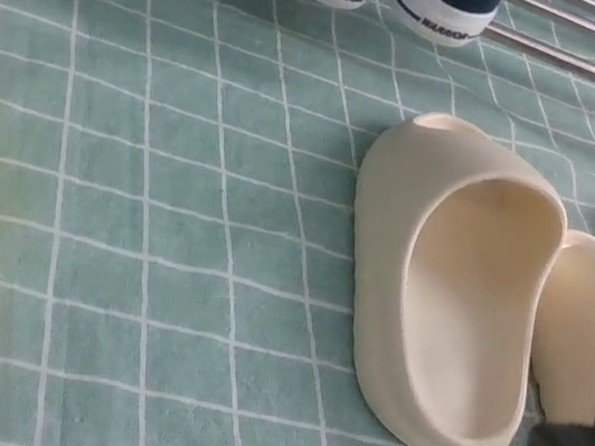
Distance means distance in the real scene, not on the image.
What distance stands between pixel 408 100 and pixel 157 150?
22.8 cm

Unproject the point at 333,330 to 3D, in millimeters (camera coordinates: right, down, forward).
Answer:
(19, 58, 544)

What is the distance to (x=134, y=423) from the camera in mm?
445

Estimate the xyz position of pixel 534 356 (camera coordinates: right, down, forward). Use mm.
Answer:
(135, 77, 595)

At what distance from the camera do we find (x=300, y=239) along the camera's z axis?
57.7 centimetres

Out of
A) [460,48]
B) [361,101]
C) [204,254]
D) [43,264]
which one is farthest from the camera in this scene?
[460,48]

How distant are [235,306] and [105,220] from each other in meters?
0.080

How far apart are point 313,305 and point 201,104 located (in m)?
0.147

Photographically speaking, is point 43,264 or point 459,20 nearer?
point 43,264

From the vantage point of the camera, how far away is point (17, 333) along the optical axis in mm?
443

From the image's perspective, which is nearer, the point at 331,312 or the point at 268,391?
the point at 268,391

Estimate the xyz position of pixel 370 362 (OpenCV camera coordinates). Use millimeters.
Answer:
(37, 72, 521)

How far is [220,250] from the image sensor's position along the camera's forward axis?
0.538 metres

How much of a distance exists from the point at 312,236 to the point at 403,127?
0.347 feet

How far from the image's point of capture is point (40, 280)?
1.534ft

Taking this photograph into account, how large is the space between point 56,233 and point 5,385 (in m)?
0.092

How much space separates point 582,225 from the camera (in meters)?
0.731

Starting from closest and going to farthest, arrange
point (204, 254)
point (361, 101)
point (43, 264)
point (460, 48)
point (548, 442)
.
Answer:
point (548, 442) < point (43, 264) < point (204, 254) < point (361, 101) < point (460, 48)

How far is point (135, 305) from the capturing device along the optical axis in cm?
48.7

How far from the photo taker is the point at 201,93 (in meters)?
0.615

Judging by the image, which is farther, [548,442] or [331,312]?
[331,312]

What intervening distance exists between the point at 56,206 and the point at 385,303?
17.7cm

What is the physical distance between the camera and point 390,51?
0.753 m
